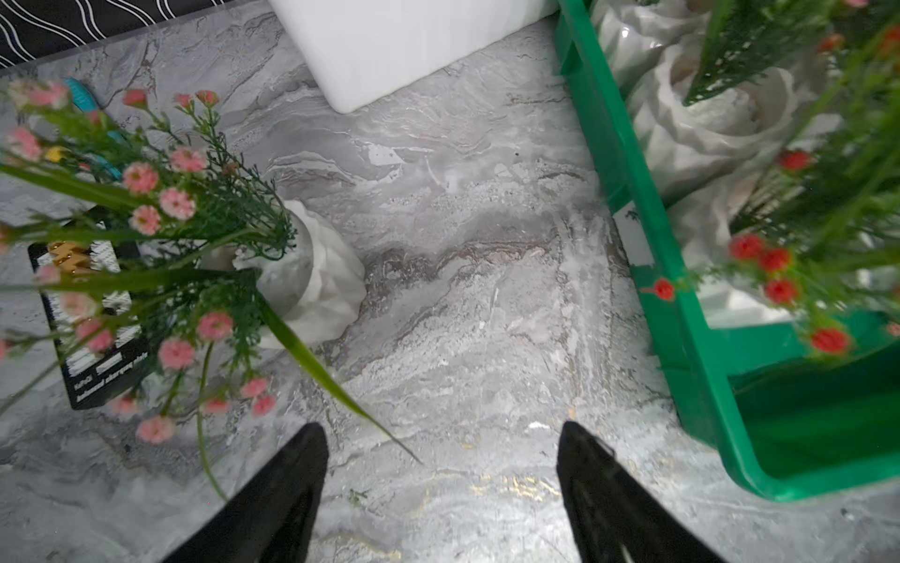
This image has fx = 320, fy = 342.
**Question:** How far does the black card located at (99, 380) lie from the point of view of this shot (centimeters)?
**Answer:** 23.3 cm

**Question:** what's the side-to-side gap from the fingers to the black card located at (99, 380)
(Unit: centimeters)
**Answer:** left 25.5 cm

